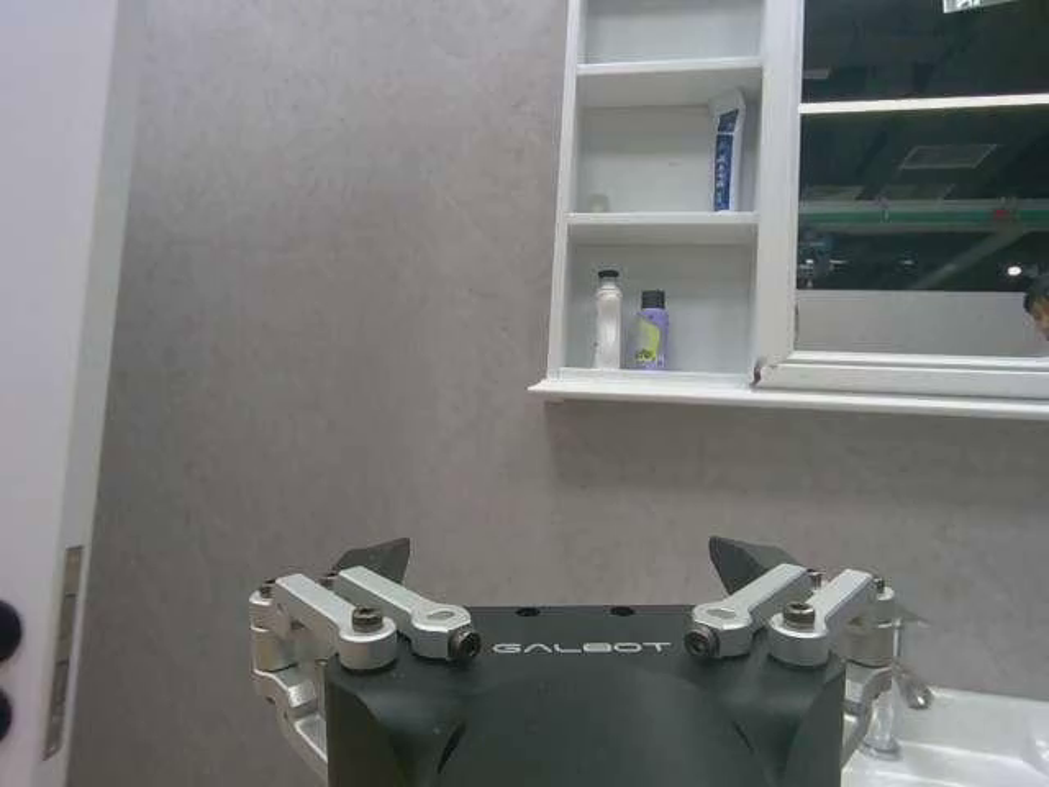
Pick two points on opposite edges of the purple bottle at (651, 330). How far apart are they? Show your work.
Actual size ≈ 11.2 cm
Opposite edges: (649, 370), (655, 291)
Size in pixels = √((655 - 649)² + (370 - 291)²) = 79 px
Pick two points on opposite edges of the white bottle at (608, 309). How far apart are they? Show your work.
Actual size ≈ 14.3 cm
Opposite edges: (607, 369), (609, 269)
Size in pixels = √((609 - 607)² + (369 - 269)²) = 100 px
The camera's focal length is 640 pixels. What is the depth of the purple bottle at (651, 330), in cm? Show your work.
Depth = focal length × actual size / size in pixels = 640 × 11.2 / 79 = 90.7 cm
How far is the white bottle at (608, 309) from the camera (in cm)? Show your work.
Depth = focal length × actual size / size in pixels = 640 × 14.3 / 100 = 91.5 cm
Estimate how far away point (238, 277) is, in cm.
111.1
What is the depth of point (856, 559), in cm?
79.1
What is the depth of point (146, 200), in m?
1.159
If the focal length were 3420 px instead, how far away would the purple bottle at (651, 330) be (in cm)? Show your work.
Depth = focal length × actual size / size in pixels = 3420 × 11.2 / 79 = 484.9 cm
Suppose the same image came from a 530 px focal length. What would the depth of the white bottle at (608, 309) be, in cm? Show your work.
Depth = focal length × actual size / size in pixels = 530 × 14.3 / 100 = 75.8 cm
